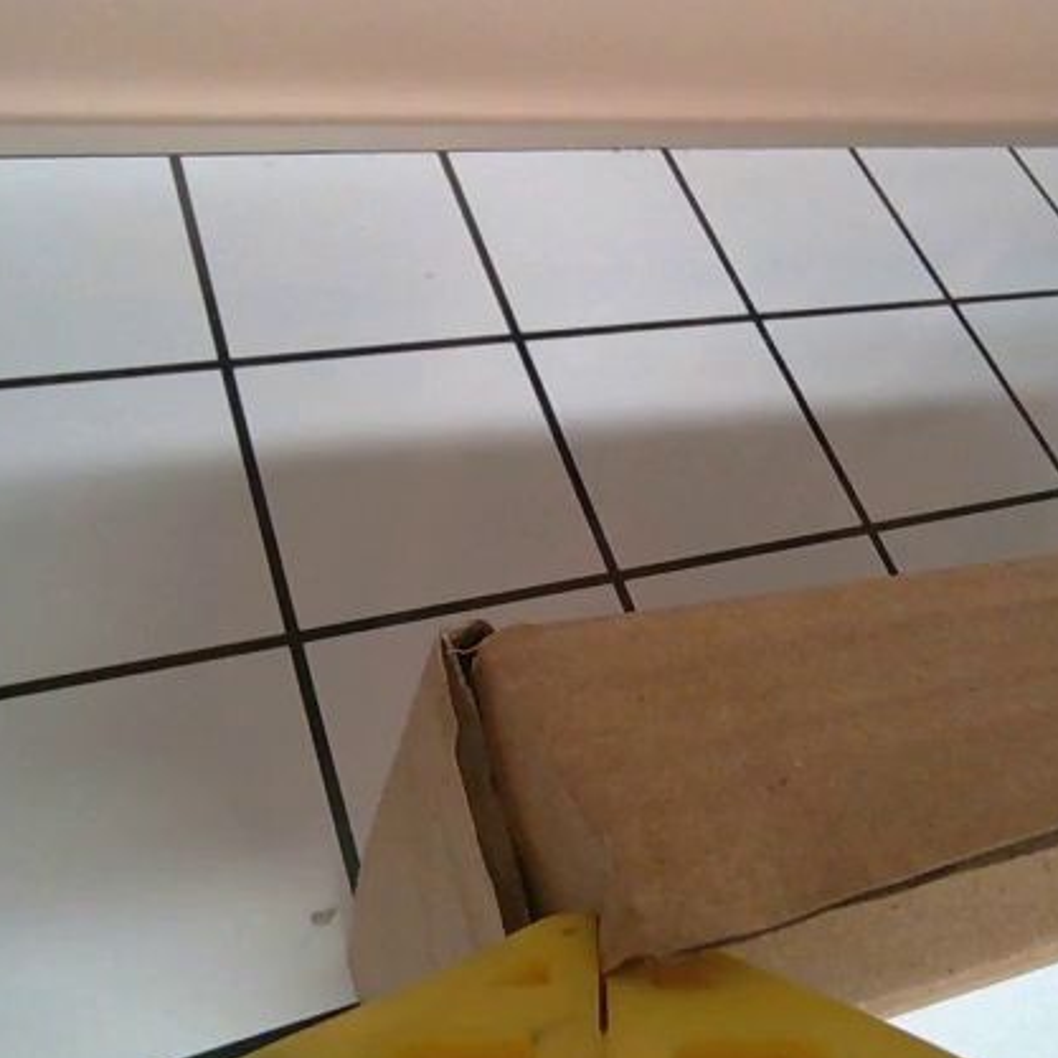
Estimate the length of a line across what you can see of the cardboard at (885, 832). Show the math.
Physical size ≈ 5.2 cm
Edges: (855, 586), (907, 1004)
Apparent size = √((907 - 855)² + (1004 - 586)²) = 421 px
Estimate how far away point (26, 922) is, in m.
0.228
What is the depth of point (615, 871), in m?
0.092
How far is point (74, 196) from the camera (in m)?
0.335
